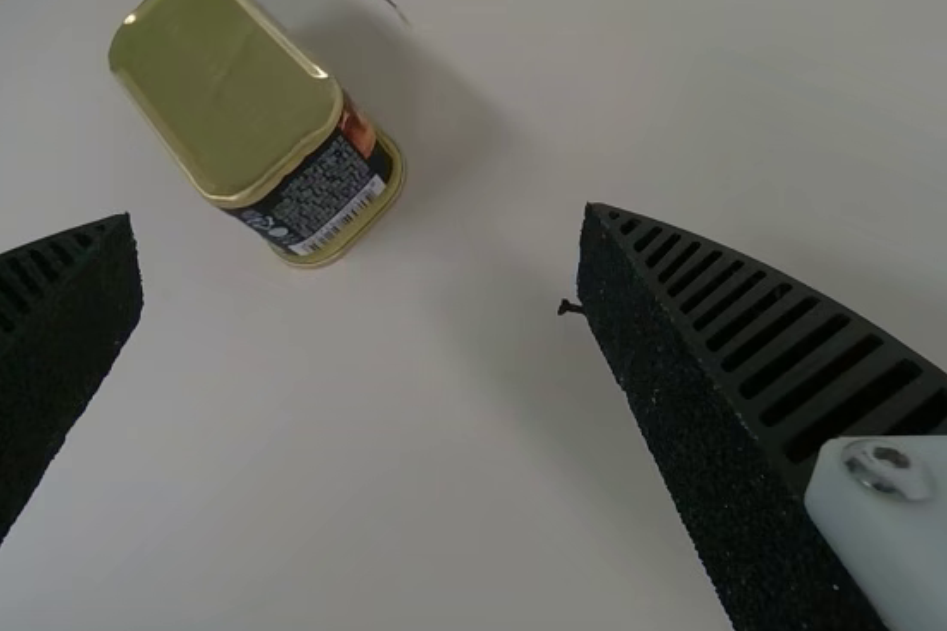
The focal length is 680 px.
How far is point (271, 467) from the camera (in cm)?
20.8
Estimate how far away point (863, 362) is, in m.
0.074
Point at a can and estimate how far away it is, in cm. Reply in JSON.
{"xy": [258, 124], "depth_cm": 19.3}
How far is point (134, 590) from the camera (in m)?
0.209
